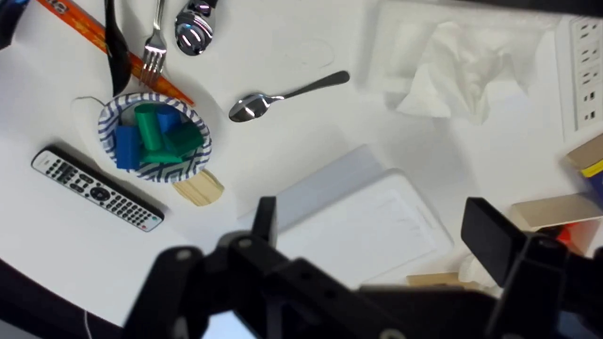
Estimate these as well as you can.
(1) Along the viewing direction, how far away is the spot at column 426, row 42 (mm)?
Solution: 463
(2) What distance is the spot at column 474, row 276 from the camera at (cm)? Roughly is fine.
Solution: 70
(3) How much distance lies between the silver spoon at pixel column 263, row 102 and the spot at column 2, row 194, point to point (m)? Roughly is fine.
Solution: 0.46
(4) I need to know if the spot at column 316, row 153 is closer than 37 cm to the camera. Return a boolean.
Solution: False
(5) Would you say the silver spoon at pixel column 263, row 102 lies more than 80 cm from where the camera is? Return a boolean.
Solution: False
